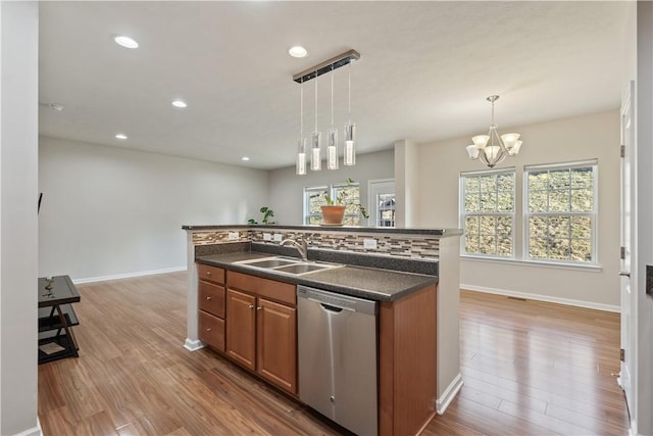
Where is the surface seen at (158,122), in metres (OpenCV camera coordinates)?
(-2.46, -1.40, 4.50)

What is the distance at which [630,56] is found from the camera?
201 cm

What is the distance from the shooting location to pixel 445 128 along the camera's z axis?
16.0 feet

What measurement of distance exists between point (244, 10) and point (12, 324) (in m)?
2.28

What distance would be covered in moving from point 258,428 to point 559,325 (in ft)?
11.6

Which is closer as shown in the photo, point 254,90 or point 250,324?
point 250,324

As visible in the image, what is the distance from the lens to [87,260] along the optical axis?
19.0ft

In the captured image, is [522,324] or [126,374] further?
[522,324]

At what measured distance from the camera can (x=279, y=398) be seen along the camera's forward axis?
2.16m

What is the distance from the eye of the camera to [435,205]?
5723mm

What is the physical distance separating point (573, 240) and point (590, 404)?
308 centimetres

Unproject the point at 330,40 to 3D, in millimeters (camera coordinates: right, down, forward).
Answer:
(28, -1386, 2400)

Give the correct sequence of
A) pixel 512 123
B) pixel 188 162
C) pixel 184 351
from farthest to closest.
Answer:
1. pixel 188 162
2. pixel 512 123
3. pixel 184 351

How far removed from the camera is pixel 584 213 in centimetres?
432

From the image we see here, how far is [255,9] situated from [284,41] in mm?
405

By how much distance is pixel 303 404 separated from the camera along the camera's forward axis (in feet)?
6.89

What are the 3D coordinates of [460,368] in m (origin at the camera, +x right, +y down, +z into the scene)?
(1.14, 1.27, 2.61)

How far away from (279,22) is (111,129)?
4.06 meters

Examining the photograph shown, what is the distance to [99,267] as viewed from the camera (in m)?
5.92

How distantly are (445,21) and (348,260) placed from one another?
189 cm

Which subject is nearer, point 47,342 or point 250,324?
point 250,324

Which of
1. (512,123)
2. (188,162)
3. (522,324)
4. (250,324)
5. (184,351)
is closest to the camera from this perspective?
(250,324)

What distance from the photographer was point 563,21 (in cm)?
217
